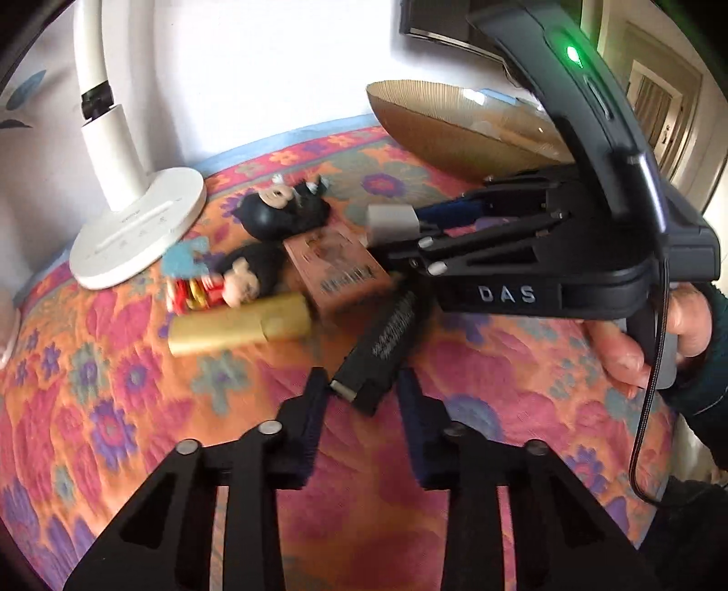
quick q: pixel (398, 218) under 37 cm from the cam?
yep
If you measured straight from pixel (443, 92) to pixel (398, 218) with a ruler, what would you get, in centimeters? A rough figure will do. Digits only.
32
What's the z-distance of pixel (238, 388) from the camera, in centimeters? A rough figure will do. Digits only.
12
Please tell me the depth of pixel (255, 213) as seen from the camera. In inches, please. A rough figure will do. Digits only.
6
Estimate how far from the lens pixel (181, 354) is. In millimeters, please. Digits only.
129
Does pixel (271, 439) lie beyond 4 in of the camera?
nope
